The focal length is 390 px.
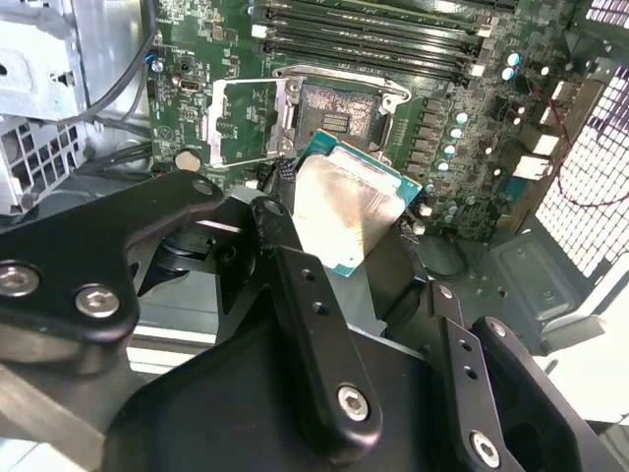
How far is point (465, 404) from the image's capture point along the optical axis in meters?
0.074

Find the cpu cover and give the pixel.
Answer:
[246, 124]

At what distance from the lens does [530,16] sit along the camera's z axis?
0.839 feet

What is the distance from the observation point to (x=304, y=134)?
0.990 feet

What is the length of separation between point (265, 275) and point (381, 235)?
0.242 ft

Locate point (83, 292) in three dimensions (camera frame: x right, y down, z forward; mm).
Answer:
(-36, 9, 60)

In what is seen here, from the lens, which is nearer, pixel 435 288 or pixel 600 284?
pixel 435 288

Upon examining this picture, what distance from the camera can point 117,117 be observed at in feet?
1.038

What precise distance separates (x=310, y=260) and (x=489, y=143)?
265 mm

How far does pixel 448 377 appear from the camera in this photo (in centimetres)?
8.0

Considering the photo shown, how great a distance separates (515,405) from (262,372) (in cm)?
6.7

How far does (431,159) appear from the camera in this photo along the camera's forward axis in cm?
31.6

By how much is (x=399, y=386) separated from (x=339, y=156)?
8.1 cm

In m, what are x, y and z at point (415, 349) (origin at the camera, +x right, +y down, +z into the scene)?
(0.026, 0.030, 0.101)

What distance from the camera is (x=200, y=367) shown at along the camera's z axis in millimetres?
63

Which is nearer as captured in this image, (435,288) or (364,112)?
(435,288)

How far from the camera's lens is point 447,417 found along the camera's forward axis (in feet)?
0.232

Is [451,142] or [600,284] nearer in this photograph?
[600,284]
